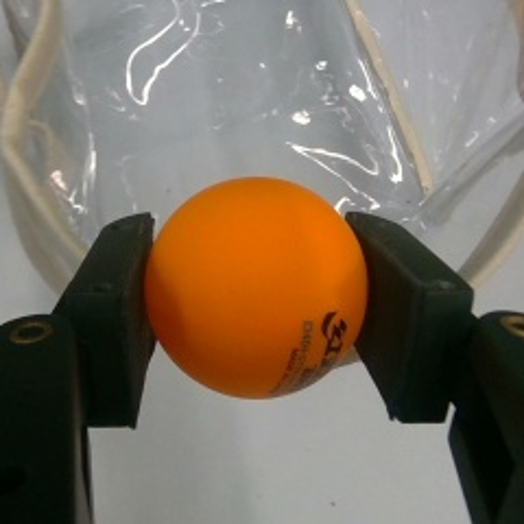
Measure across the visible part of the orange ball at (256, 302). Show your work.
Actual size ≈ 4.3 cm
Edges: (256, 177), (256, 396)
Apparent size = 396 - 177 = 219 px
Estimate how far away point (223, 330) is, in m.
0.08
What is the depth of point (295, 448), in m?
0.30
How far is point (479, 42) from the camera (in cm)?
32.8
